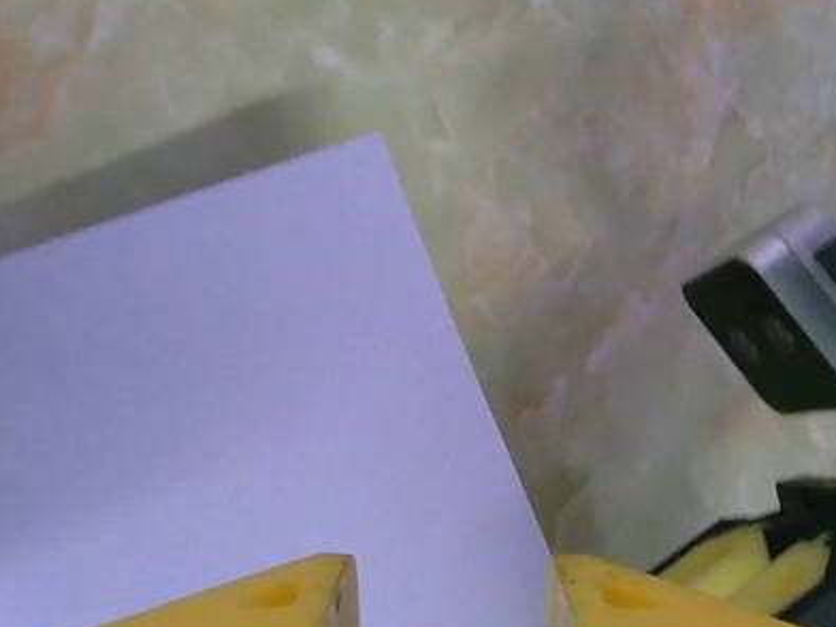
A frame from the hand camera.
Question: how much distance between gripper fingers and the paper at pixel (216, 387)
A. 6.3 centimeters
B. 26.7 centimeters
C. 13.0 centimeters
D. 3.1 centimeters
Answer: A. 6.3 centimeters

